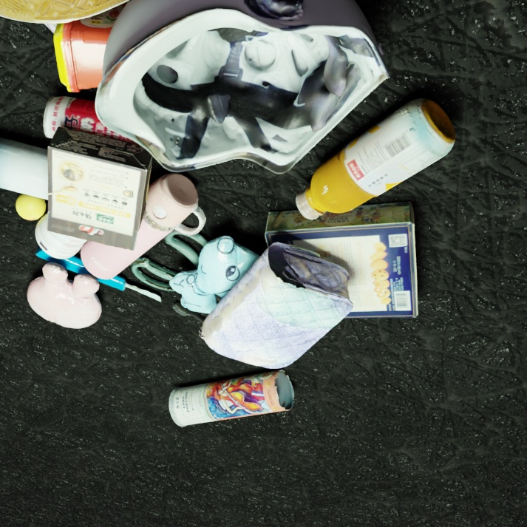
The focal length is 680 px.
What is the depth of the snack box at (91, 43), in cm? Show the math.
Edges: (121, 5), (68, 91)
True span ≈ 10.3 cm
Span in the image = sqrt((121 - 68)^2 + (91 - 5)^2) = 101 px
Depth = focal length * true span / span in the image = 680 * 10.3 / 101 = 69.3 cm
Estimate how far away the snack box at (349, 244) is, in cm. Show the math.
Edges: (265, 240), (415, 240)
True span ≈ 19.9 cm
Span in the image = 415 - 265 = 150 px
Depth = focal length * true span / span in the image = 680 * 19.9 / 150 = 90.2 cm
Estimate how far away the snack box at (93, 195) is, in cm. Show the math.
Edges: (48, 164), (148, 187)
True span ≈ 12.0 cm
Span in the image = sqrt((148 - 48)^2 + (187 - 164)^2) = 103 px
Depth = focal length * true span / span in the image = 680 * 12.0 / 103 = 79.2 cm
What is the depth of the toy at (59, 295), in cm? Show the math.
Edges: (28, 285), (102, 309)
True span ≈ 12.0 cm
Span in the image = sqrt((102 - 28)^2 + (309 - 285)^2) = 78 px
Depth = focal length * true span / span in the image = 680 * 12.0 / 78 = 104.6 cm
